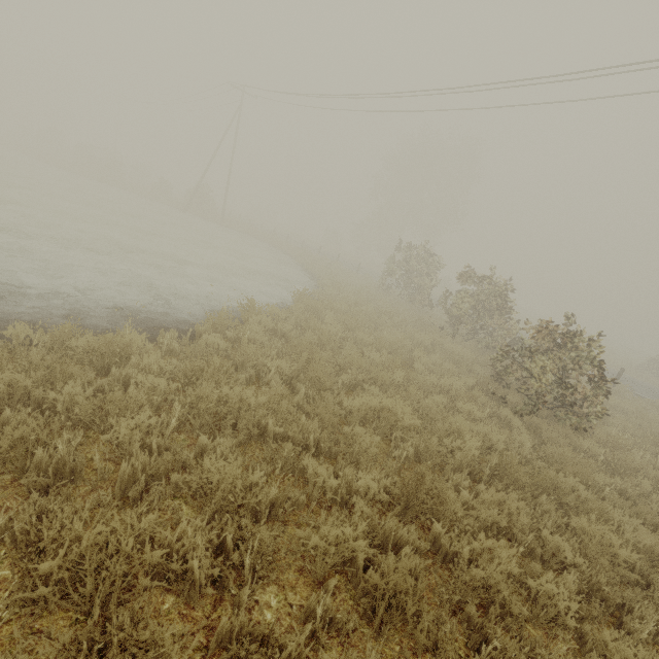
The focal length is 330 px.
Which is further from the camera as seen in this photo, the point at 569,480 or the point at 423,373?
the point at 423,373

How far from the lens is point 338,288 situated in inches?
624

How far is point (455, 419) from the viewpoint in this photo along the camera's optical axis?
580 centimetres

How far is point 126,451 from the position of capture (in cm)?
342

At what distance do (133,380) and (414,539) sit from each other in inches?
152

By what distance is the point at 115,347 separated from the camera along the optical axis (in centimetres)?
464

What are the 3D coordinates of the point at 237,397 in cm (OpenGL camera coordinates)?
(-125, -93, -447)

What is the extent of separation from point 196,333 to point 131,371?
207 cm

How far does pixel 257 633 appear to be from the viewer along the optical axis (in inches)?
90.5

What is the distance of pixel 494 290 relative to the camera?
12.3m

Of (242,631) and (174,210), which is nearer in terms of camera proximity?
(242,631)

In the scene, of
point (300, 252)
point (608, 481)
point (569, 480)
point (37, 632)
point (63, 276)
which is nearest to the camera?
point (37, 632)

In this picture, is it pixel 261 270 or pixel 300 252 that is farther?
pixel 300 252

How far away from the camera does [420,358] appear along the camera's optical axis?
9.73m

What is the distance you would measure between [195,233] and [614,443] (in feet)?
77.4

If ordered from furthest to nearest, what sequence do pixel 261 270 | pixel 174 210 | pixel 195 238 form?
pixel 174 210 → pixel 195 238 → pixel 261 270

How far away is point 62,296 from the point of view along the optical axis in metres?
6.87

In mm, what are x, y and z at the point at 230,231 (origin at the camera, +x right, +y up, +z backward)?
(-9085, 8990, -30125)

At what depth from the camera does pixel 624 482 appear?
19.7ft

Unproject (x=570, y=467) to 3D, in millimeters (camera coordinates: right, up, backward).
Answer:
(4033, -2313, -5504)
